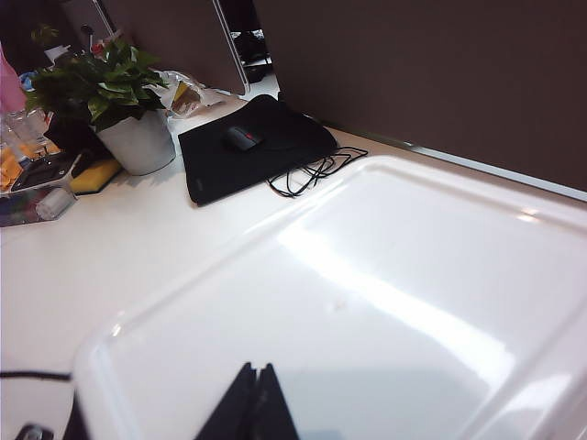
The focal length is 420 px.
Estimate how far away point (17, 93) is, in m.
1.537
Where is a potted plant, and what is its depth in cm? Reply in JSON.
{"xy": [106, 92], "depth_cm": 75.8}
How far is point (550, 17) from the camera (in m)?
0.407
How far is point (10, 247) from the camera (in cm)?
81.3
